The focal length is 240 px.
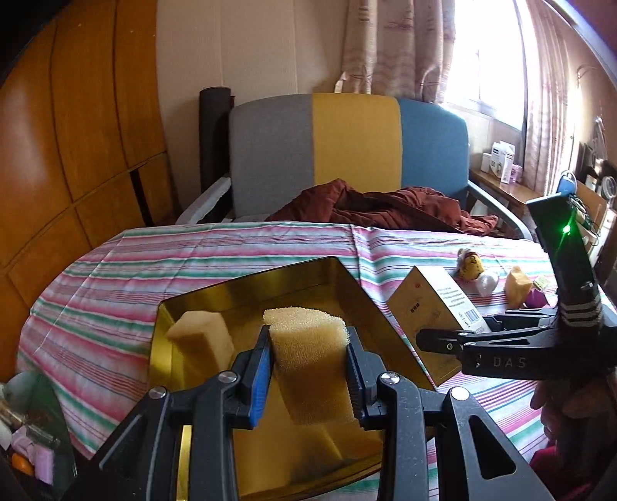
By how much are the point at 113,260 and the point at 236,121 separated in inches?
30.48

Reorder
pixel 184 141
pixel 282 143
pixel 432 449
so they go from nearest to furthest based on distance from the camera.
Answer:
pixel 432 449, pixel 282 143, pixel 184 141

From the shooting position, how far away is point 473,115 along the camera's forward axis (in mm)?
929

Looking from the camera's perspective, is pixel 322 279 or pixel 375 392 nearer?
pixel 375 392

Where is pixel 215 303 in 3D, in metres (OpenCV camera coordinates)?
(-0.135, 0.050, 0.328)

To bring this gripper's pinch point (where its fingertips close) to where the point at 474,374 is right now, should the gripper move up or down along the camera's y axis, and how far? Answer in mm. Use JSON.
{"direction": "down", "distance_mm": 28}

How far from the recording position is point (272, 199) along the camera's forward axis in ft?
3.315

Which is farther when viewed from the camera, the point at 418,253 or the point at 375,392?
the point at 418,253

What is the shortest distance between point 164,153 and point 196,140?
209 mm

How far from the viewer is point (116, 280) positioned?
0.419m

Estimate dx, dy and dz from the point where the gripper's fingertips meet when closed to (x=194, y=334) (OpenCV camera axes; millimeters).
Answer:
(-115, 32, 87)

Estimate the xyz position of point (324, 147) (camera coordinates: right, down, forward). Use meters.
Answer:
(0.072, -0.507, 0.894)

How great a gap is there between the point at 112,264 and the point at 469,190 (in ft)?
4.672

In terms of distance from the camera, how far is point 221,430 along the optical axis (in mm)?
50

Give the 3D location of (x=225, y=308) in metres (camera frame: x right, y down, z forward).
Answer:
(-0.122, 0.059, 0.340)

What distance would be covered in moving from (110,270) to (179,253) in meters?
0.219

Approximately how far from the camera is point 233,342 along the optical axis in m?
0.298

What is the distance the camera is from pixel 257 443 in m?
0.193

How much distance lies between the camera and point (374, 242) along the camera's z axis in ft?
1.587

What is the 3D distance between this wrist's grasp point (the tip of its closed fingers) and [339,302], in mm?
221

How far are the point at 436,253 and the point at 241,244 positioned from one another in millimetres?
417

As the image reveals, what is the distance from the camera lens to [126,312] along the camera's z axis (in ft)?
1.126

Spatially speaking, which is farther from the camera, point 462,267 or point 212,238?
point 212,238

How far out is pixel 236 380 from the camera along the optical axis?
2.87 inches

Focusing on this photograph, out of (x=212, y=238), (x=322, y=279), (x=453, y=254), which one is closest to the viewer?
(x=322, y=279)

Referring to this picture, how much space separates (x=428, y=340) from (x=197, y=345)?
0.728ft

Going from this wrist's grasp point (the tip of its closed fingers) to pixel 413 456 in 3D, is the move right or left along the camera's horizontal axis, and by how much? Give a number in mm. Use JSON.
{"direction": "right", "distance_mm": 26}
